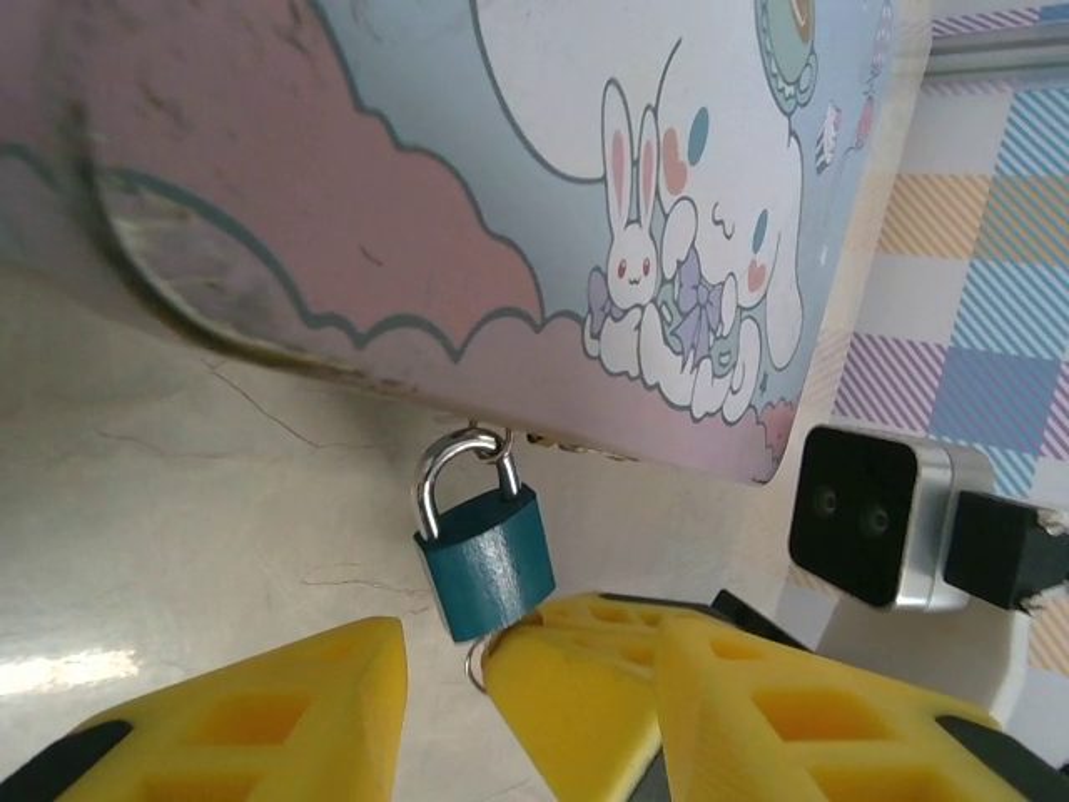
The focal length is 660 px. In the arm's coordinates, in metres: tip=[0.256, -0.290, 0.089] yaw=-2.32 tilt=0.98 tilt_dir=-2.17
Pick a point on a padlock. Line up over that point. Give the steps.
Padlock: at (488, 567)
Going straight down, the gripper lands at: (234, 516)
Gap right in the image ≈ 0.019 m
Gap up in the image ≈ -0.004 m
Image right, in the arm's axes = (cos(yaw), sin(yaw)) = (cos(-2.32), sin(-2.32)) = (-0.681, -0.732)
Image up, in the arm's axes = (-sin(yaw), cos(yaw)) = (0.732, -0.681)
Move = gap right × image right + gap up × image up = 0.019 × (-0.681, -0.732) + (-0.004) × (0.732, -0.681) = (-0.016, -0.011) m
Target = tip + move = (0.256, -0.290) + (-0.016, -0.011) = (0.240, -0.301) m
Length of the move = √((-0.016)² + (-0.011)²) = 0.019 m
Lined up before moving (within 0.02 m)? 0.019 < 0.02, so yes
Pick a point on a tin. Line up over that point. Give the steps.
Tin: at (503, 186)
Going straight down, the gripper lands at: (234, 516)
Gap right in the image ≈ -0.009 m (as if seen from straight overhead; perspective puts the point's pixel right of the landing spot)
Gap up in the image ≈ 0.063 m
Image right, in the arm's axes = (cos(yaw), sin(yaw)) = (cos(-2.32), sin(-2.32)) = (-0.681, -0.732)
Image up, in the arm's axes = (-sin(yaw), cos(yaw)) = (0.732, -0.681)
Move = gap right × image right + gap up × image up = -0.009 × (-0.681, -0.732) + 0.063 × (0.732, -0.681) = (0.052, -0.036) m
Target = tip + move = (0.256, -0.290) + (0.052, -0.036) = (0.308, -0.326) m
Length of the move = √(0.052² + (-0.036)²) = 0.063 m
Lined up before moving (within 0.02 m)? 0.063 ≥ 0.02, so no
